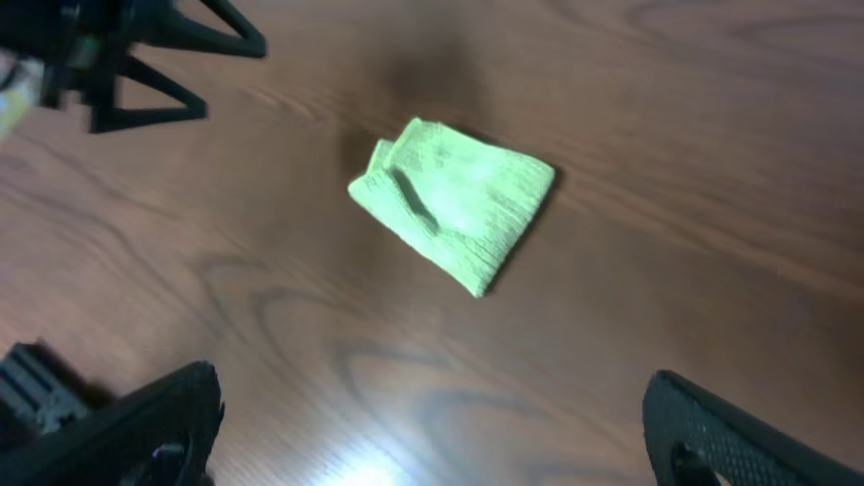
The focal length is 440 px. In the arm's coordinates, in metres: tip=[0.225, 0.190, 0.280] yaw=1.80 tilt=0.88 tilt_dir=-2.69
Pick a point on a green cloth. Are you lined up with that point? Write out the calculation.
Green cloth: pixel (451, 189)
Where the gripper would land if lowered straight down: (521, 426)
Offset right in the image ≈ -0.043 m
Offset up in the image ≈ 0.197 m
Image right, in the arm's axes = (cos(yaw), sin(yaw)) = (cos(1.80), sin(1.80)) = (-0.227, 0.974)
Image up, in the arm's axes = (-sin(yaw), cos(yaw)) = (-0.974, -0.227)
Move = offset right × image right + offset up × image up = -0.043 × (-0.227, 0.974) + 0.197 × (-0.974, -0.227) = (-0.182, -0.087) m
New position = tip + move = (0.225, 0.190) + (-0.182, -0.087) = (0.043, 0.103) m
Distance to move = √((-0.182)² + (-0.087)²) = 0.202 m
Lined up (within 0.02 m)? 0.202 ≥ 0.02, so no
